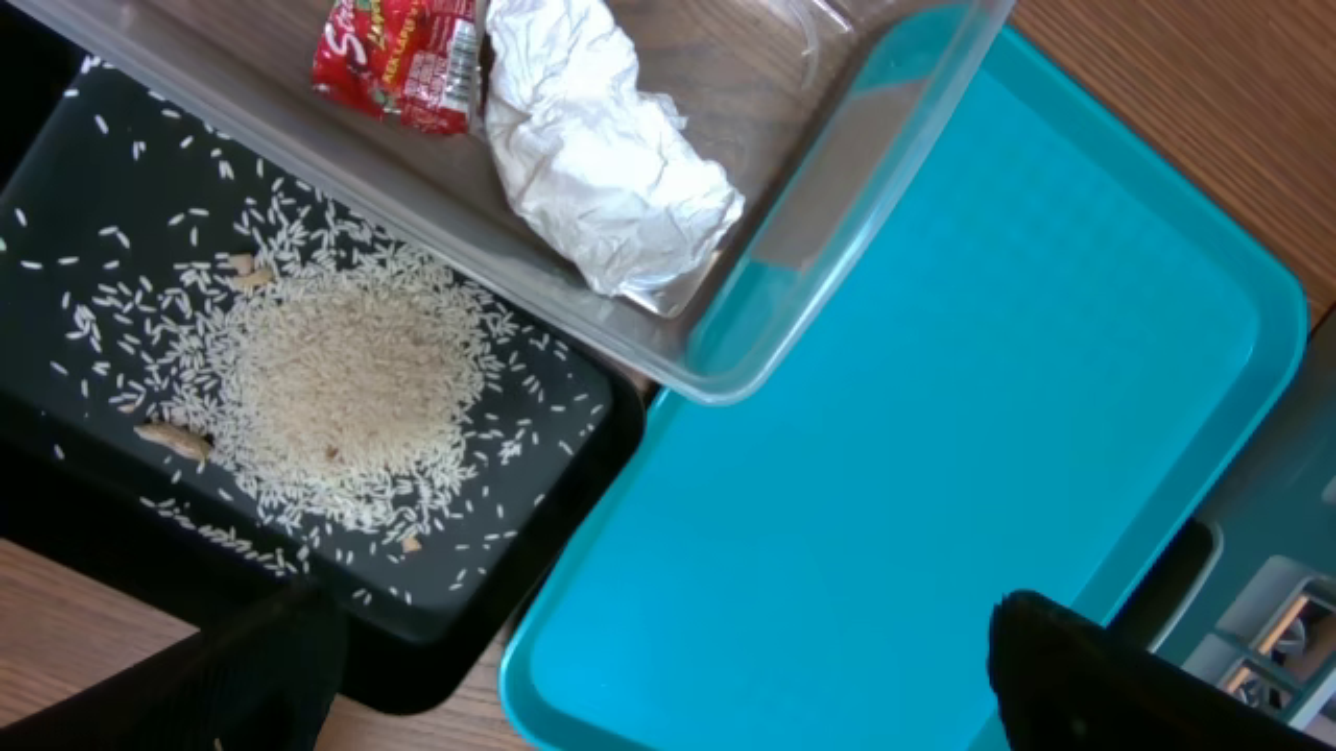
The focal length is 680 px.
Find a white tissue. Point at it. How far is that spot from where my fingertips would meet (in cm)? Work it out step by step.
Where the fingertips would meet: pixel (664, 617), depth ≈ 9.5 cm
White tissue: pixel (623, 199), depth ≈ 25.8 cm
Forward = object depth - fingertip depth = 25.8 - 9.5 = 16.3 cm
Right of the fingertips ≈ -1.8 cm
Down from the fingertips ≈ -10.2 cm
Total distance = √(forward² + right² + down²) = √(16.3² + (-1.8)² + (-10.2)²) = 19.3 cm
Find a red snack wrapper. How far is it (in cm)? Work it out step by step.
Location: (397, 53)
Opposite edges: (314, 67), (476, 67)
Apparent size = 476 - 314 = 162 px
True size ≈ 5.9 cm
Depth = focal length × true size / apparent size = 680 × 5.9 / 162 = 24.8 cm
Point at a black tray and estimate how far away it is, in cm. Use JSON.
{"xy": [86, 188], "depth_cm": 26.4}
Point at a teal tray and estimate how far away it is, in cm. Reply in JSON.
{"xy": [986, 439], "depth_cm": 36.5}
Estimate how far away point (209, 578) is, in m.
0.301
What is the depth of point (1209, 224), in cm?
34.7
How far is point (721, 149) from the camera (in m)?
0.304
